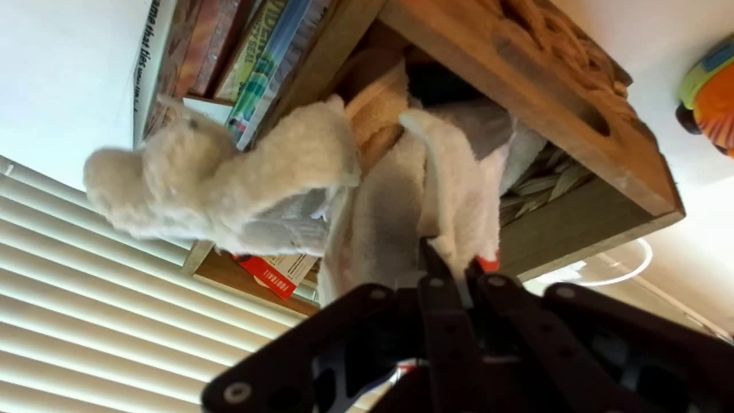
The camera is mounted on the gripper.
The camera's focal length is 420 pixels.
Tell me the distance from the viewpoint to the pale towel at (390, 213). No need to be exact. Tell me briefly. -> Measured from the camera, the pale towel at (390, 213) is 16 cm away.
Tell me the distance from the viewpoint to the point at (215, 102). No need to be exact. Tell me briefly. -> Measured from the camera, the point at (215, 102) is 37 cm away.
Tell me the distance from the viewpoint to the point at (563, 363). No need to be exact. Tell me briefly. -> Measured from the camera, the point at (563, 363) is 9 cm away.
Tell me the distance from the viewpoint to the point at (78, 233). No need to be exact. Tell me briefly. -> Measured from the camera, the point at (78, 233) is 40 cm away.
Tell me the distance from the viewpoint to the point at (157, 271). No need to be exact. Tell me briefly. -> Measured from the camera, the point at (157, 271) is 42 cm away.
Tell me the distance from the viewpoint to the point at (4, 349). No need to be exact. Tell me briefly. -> Measured from the camera, the point at (4, 349) is 33 cm away.
